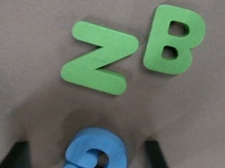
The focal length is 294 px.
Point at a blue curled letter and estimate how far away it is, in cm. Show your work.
Position in the image: (95, 161)
Edges: (64, 155), (126, 164)
Apparent span = sqrt((126 - 64)^2 + (164 - 155)^2) = 63 px
Actual span: about 3.0 cm
Depth = focal length * actual span / apparent span = 294 * 3.0 / 63 = 14.0 cm
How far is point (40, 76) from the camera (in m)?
0.15
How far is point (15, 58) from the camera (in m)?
0.14
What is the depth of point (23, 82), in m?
0.15
